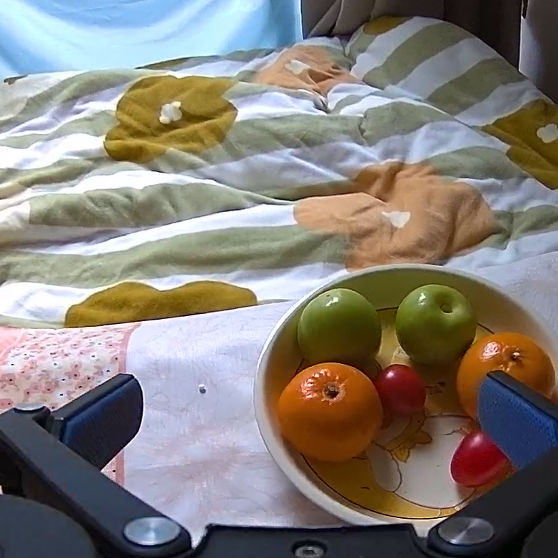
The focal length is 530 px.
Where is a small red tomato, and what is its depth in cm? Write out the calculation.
Position in the image: (398, 385)
Edges: (392, 365), (411, 415)
Size in pixels = sqrt((411 - 392)**2 + (415 - 365)**2) = 53 px
True size ~ 3.3 cm
Depth = focal length * true size / size in pixels = 530 * 3.3 / 53 = 33.0 cm
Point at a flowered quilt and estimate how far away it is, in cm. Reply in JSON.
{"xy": [188, 185], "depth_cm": 82.0}
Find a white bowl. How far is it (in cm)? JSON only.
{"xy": [402, 482], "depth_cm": 29.0}
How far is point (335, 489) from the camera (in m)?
0.29
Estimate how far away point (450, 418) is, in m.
0.32
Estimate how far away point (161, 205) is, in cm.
79.6
